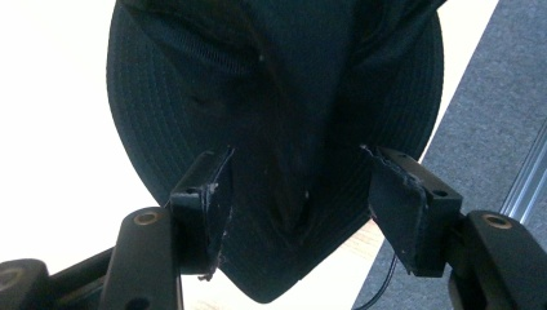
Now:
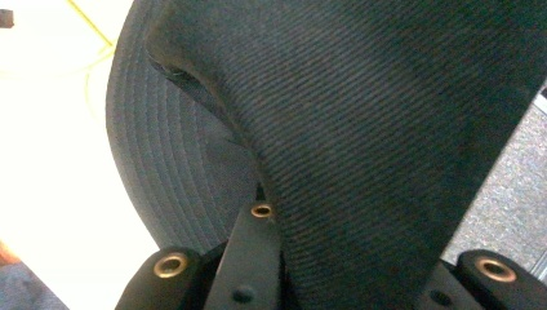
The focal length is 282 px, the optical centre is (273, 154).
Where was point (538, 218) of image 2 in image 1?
[535, 87]
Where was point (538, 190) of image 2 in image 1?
[532, 57]
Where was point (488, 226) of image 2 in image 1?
[485, 108]
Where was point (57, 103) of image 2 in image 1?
out of view
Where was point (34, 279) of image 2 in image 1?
out of view
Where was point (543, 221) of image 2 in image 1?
[541, 89]
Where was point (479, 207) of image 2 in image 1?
[473, 90]
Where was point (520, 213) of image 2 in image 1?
[516, 86]
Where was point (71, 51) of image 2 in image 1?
out of view
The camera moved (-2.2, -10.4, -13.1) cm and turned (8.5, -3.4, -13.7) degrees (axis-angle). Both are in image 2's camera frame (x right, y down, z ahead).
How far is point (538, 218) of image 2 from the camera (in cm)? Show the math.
Match in image 1: (535, 87)
Lens distortion: small
Corrected for the turn = (535, 87) rotated by (-8.5, 3.4, 13.7) degrees = (570, 196)
Shift in x = 570 - 538 = 32 px
Pixels from centre = 570 - 273 = 297 px
Depth = (focal length * move right - pixels from centre * move ahead) / shift = (282 * (-2.2) - 297 * (-13.1)) / 32 = (-620.4 - (-3890.7)) / 32 = 3270.3 / 32 = 102.2 cm
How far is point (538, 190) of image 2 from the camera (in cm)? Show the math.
Match in image 1: (532, 57)
Lens distortion: small
Corrected for the turn = (532, 57) rotated by (-8.5, 3.4, 13.7) degrees = (569, 164)
Shift in x = 569 - 538 = 31 px
Pixels from centre = 569 - 273 = 296 px
Depth = (focal length * move right - pixels from centre * move ahead) / shift = (282 * (-2.2) - 296 * (-13.1)) / 31 = (-620.4 - (-3877.6)) / 31 = 3257.2 / 31 = 105.1 cm
